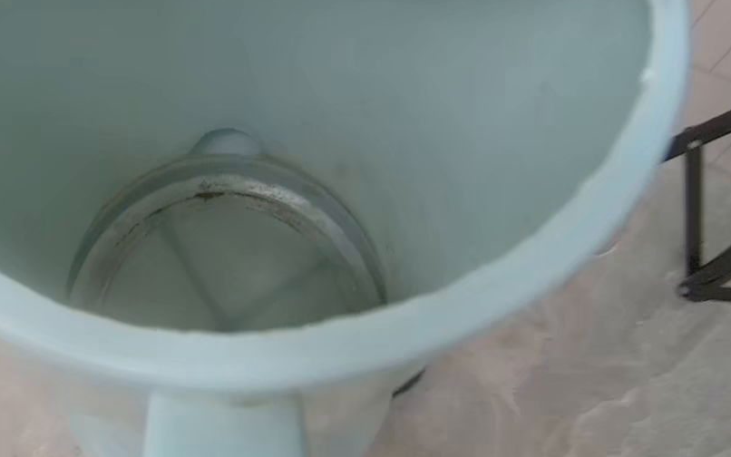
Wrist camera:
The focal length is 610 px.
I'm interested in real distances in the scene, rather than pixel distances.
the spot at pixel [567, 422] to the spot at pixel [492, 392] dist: 2.2 inches.
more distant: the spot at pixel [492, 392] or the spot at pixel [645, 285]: The spot at pixel [645, 285].
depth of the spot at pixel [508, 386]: 20.4 inches.
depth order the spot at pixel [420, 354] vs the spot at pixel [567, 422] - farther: The spot at pixel [567, 422].
